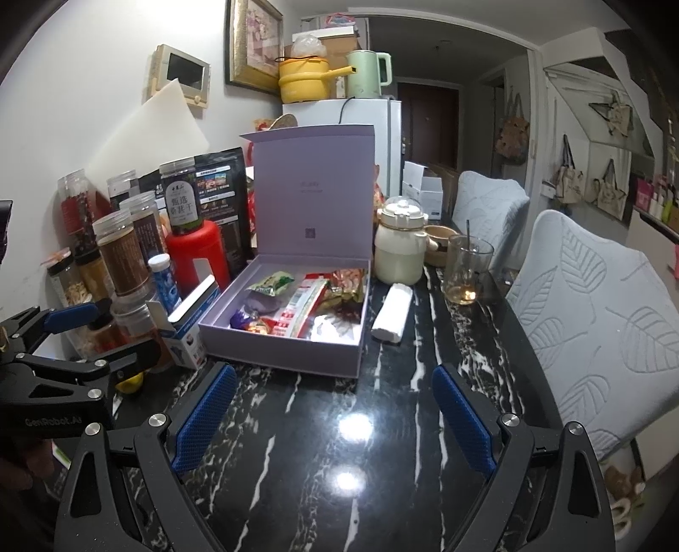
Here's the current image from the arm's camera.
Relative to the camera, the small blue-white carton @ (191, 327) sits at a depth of 31.5 cm.
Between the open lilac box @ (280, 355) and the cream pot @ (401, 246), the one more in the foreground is the open lilac box.
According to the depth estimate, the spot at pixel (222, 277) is 42.4 cm from the camera.
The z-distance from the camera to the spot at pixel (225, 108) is 66.7 cm.
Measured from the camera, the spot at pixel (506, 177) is 188.5 cm away.
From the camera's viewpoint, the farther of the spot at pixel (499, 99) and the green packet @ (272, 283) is the spot at pixel (499, 99).
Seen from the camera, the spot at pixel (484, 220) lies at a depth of 68.5 cm.
